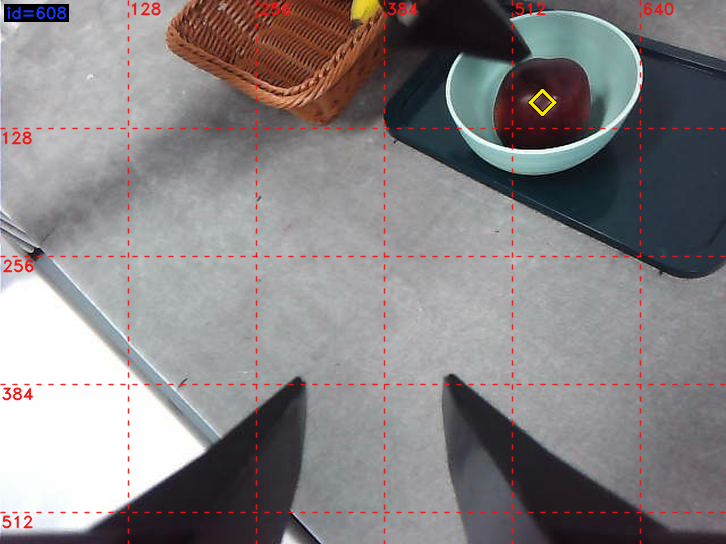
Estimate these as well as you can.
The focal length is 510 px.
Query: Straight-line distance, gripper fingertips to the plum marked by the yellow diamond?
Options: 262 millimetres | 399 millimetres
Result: 262 millimetres
